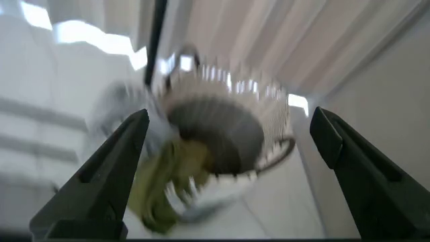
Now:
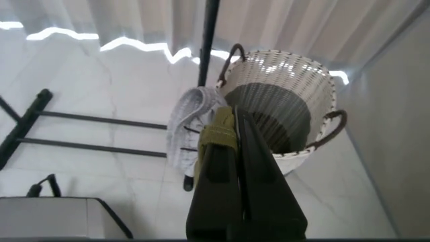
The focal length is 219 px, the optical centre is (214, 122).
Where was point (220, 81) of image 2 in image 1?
[164, 84]
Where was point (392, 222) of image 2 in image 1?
out of view
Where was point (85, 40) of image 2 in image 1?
[36, 22]
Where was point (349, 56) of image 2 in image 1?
[313, 87]
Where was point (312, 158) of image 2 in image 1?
[264, 184]
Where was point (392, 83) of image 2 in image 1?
[347, 118]
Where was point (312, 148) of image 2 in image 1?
[254, 175]
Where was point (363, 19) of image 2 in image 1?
[327, 53]
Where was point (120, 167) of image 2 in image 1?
[40, 172]
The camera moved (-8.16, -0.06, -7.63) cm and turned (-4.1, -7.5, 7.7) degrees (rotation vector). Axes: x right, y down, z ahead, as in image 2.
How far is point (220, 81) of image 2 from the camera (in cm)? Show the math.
Same point in image 1: (164, 84)
Lens distortion: small
With the camera's turn undone = (164, 84) rotated by (4.1, 7.5, -7.7) degrees = (187, 74)
Disparity in x = 187 − 220 = -33 px
Pixels from centre = 187 − 214 = -27 px
Depth = (focal length × move right − pixels from centre × move ahead) / disparity = (219 × (-8.16) − (-27) × (-7.63)) / (-33) = (-1787.04 − 206.01) / (-33) = -1993.05 / (-33) = 60.4 cm
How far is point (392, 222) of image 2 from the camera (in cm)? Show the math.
Same point in image 1: out of view, so can't triangulate
Depth by eye ≈ 87.5 cm
